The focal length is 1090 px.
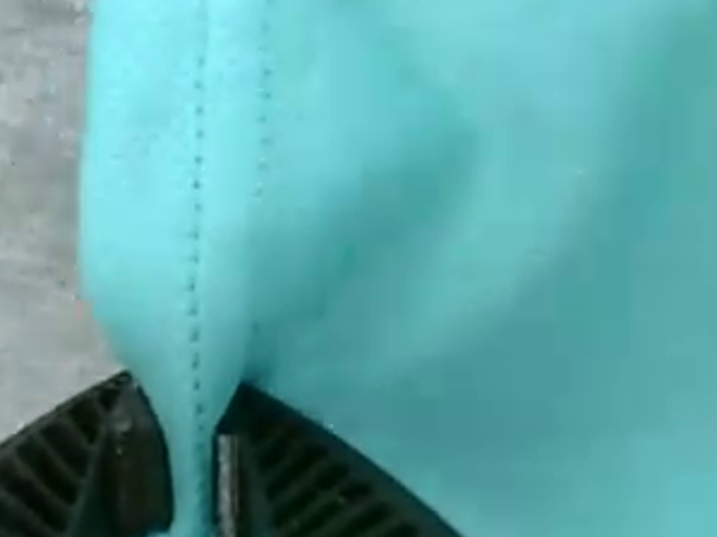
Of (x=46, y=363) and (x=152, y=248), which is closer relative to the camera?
(x=152, y=248)

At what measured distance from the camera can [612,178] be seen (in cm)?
12.8

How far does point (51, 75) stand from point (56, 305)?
0.103 feet

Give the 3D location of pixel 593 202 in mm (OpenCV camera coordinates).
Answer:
(26, -8, 128)

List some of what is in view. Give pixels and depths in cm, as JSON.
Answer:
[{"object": "teal shirt", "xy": [562, 204], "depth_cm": 12.8}]

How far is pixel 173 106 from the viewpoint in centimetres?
12.3

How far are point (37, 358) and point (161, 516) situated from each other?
0.039 m

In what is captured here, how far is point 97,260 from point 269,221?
21mm

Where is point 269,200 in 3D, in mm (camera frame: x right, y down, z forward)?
(-10, -8, 125)

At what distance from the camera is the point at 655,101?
0.413ft

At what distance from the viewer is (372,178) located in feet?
0.412

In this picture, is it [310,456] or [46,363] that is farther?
[46,363]

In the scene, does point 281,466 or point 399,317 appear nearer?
point 281,466

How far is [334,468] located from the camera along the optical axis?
108 millimetres

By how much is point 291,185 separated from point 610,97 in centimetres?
3.7

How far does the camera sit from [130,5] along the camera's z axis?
121mm

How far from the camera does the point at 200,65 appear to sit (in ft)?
0.400

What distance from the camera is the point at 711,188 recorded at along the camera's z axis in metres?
0.130
